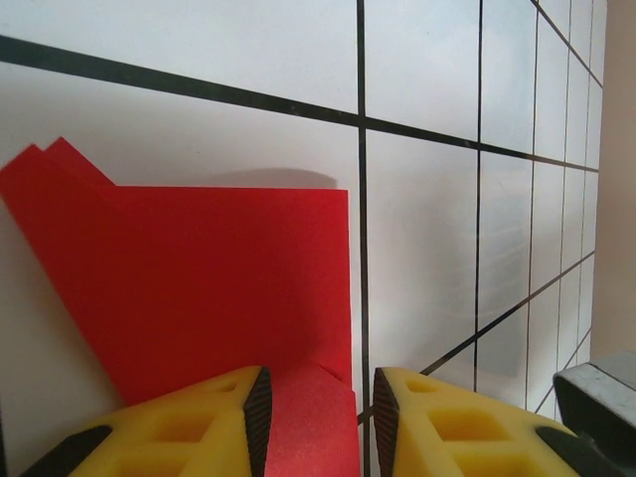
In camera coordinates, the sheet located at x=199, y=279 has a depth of 3.2 inches.
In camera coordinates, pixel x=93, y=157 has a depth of 2.8 inches.
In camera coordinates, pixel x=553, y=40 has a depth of 11.6 inches.
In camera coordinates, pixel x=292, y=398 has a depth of 4.0 inches.
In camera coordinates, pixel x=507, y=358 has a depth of 9.9 inches.
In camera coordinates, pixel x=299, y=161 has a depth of 4.2 inches.
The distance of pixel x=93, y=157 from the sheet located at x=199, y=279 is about 1.2 inches.
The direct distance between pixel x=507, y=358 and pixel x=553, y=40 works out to 9.4 inches.
